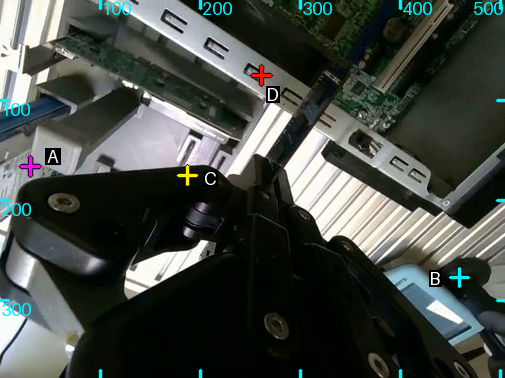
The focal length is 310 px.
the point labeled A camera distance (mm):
281
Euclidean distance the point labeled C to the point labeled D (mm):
77
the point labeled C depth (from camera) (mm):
105
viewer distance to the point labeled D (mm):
155
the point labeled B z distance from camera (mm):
451
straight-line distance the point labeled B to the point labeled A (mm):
553
